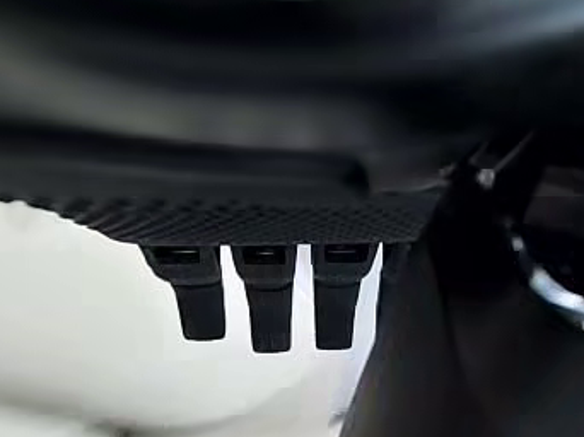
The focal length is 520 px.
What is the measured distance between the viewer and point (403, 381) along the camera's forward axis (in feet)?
0.205

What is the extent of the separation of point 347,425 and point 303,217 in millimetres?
36

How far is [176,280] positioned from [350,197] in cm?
7.6

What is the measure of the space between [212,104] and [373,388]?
43mm

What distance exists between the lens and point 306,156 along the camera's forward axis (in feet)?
0.204

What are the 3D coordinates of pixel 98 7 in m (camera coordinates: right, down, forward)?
(-0.017, -0.019, 0.052)

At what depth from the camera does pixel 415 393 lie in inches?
2.38

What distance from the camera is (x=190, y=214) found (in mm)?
81

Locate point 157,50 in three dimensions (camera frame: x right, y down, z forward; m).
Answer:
(-0.013, -0.016, 0.054)

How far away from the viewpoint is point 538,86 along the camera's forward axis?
0.051 metres

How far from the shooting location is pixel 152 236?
0.305 feet

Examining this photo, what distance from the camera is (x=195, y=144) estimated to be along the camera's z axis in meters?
0.061

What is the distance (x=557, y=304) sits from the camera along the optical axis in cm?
4.8

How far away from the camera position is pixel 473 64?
5.1 cm

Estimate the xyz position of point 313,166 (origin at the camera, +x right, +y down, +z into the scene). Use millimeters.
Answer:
(3, -6, 64)

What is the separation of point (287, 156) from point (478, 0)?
2.5 cm
